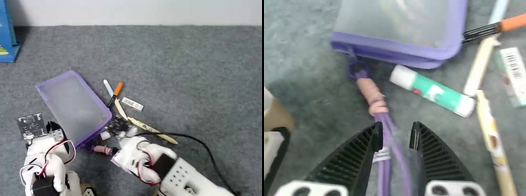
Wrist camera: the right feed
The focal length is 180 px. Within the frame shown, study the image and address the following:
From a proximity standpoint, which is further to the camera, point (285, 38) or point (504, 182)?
point (285, 38)

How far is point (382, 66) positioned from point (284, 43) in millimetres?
114

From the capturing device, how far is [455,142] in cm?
18.0

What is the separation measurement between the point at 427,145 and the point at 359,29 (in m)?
0.162

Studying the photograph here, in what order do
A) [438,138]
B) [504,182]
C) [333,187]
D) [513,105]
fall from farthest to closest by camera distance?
[513,105]
[504,182]
[438,138]
[333,187]

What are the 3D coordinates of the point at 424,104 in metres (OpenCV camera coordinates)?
(0.031, 0.007, 0.191)

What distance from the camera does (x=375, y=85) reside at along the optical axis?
194 millimetres

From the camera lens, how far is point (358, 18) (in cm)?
21.8

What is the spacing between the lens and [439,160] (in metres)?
0.094

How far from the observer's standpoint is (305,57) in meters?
0.206

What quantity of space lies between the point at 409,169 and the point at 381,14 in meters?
0.174

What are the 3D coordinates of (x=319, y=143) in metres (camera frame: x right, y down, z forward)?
(-0.074, 0.045, 0.185)

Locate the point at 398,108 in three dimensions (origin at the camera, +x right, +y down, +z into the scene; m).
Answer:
(0.003, 0.011, 0.190)

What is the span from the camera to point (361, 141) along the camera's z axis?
11.2cm

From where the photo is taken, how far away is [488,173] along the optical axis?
173 millimetres

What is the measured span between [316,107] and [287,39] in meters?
0.089

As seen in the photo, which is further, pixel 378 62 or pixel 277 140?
pixel 378 62

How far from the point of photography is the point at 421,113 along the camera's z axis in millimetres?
188

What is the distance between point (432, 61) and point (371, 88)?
66 mm

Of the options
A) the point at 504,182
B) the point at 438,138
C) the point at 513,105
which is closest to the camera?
the point at 438,138

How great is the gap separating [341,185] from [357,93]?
126 millimetres

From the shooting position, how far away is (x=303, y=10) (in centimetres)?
22.2
